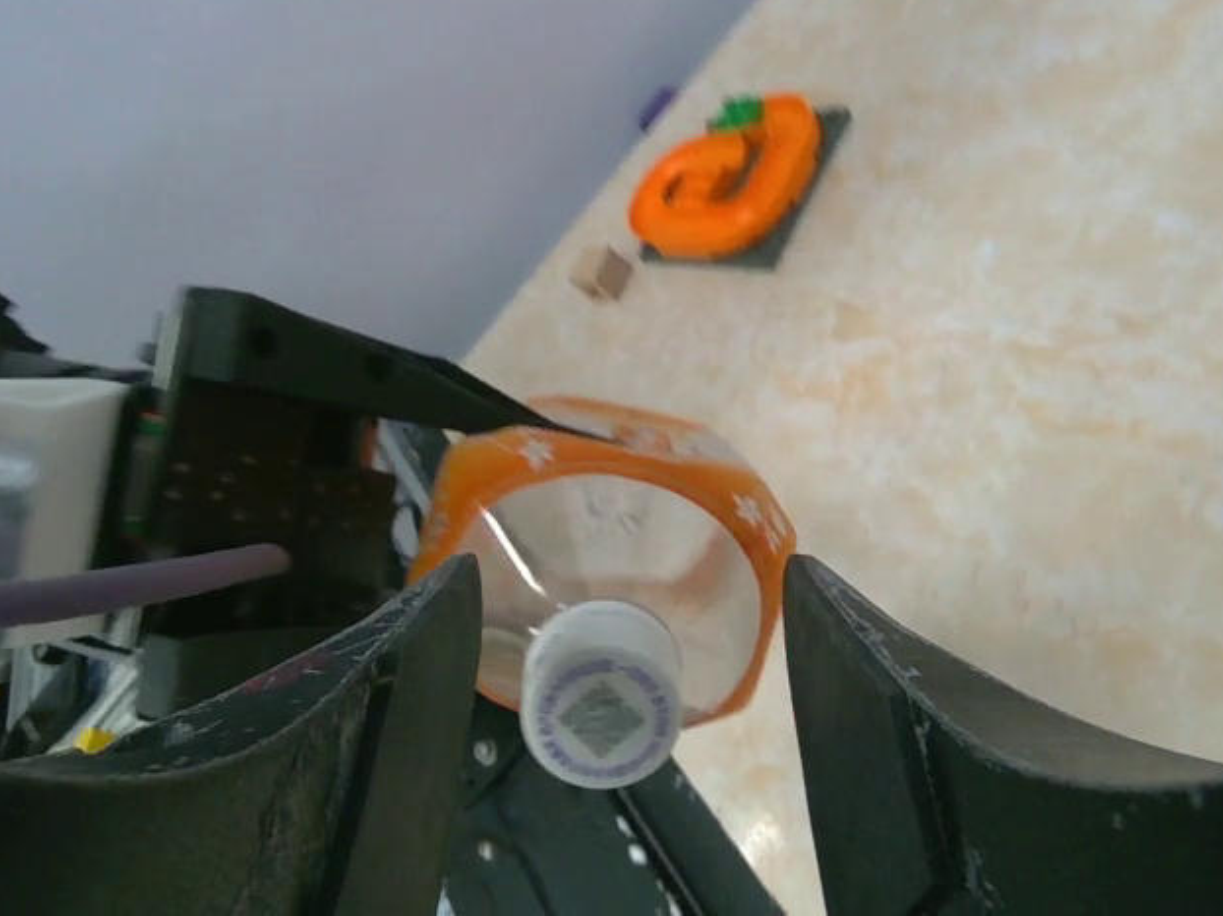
> The white cap less wide than 4.7 cm?
(A) No (B) Yes
B
> Could you estimate how far the bottle is from the camera?
(A) 19.6 cm (B) 4.3 cm (C) 9.2 cm
A
> Give me the depth of the white cap.
(A) 15.0 cm (B) 7.5 cm
A
